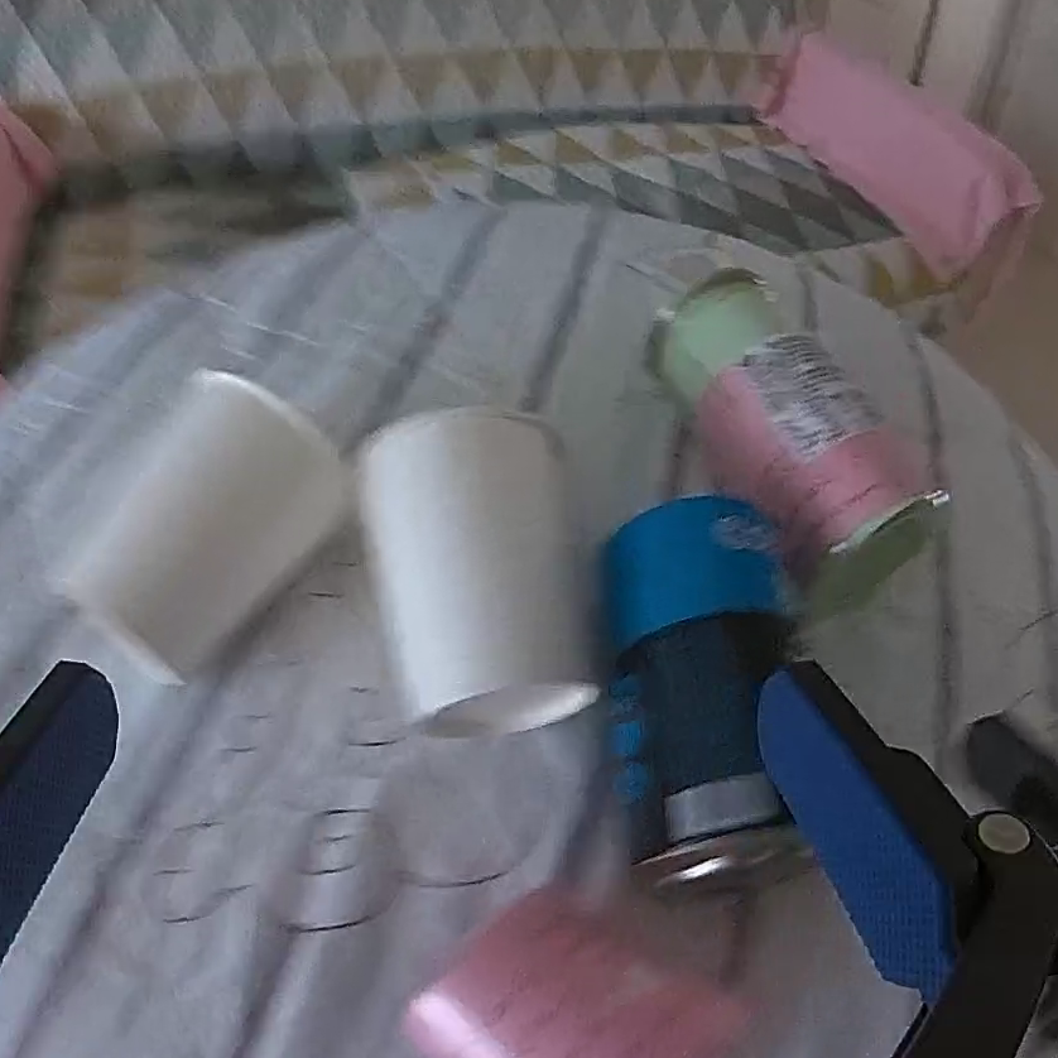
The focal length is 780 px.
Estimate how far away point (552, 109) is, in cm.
129.2
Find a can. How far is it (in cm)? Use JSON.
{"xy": [691, 578], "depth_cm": 21.3}
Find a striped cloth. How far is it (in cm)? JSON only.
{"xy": [277, 862], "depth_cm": 20.5}
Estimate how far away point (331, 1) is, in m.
1.09
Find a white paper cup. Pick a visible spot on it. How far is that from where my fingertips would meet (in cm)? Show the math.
Where the fingertips would meet: pixel (429, 646), depth ≈ 13.1 cm
White paper cup: pixel (460, 493), depth ≈ 22.9 cm
Forward = object depth - fingertip depth = 22.9 - 13.1 = 9.8 cm
Right of the fingertips ≈ 0.9 cm
Down from the fingertips ≈ -2.0 cm
Total distance = √(forward² + right² + down²) = √(9.8² + 0.9² + (-2.0)²) = 10.0 cm
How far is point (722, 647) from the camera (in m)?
0.20
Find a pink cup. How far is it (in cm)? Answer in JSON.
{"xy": [572, 1039], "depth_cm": 13.1}
